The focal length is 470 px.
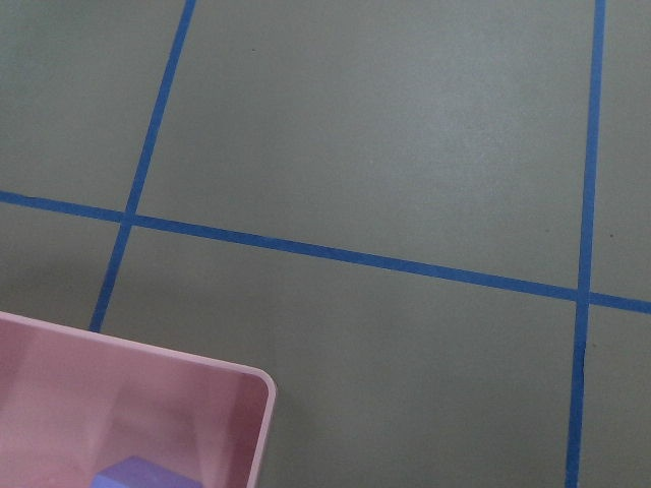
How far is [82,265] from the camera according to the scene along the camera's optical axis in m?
0.402

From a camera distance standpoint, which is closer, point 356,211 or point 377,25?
point 356,211

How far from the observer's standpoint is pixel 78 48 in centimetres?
45.4

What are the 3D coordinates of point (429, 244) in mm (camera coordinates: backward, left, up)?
(-403, -89, -2)

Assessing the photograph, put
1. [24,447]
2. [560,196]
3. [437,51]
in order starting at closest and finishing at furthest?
1. [24,447]
2. [560,196]
3. [437,51]

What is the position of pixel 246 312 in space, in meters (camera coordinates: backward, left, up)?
(-0.391, 0.066, -0.059)

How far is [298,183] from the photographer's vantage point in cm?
41.7

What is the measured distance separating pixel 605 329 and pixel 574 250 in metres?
0.069

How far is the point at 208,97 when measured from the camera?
0.439m

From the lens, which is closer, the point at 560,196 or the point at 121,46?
the point at 560,196

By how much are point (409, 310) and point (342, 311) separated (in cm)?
5.6

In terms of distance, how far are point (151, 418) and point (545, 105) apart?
436 mm

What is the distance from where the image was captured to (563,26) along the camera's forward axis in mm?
453

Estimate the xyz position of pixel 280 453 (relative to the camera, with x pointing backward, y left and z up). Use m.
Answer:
(-0.364, 0.035, -0.164)

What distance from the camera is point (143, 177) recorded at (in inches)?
16.56

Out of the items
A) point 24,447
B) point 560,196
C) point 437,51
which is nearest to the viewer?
point 24,447

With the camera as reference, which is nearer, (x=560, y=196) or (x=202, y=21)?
(x=560, y=196)

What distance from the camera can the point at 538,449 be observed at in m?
0.363

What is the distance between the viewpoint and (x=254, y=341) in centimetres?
38.5

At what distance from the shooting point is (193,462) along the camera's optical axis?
1.176 ft

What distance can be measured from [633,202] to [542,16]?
20.0 centimetres

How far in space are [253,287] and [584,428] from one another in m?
0.286
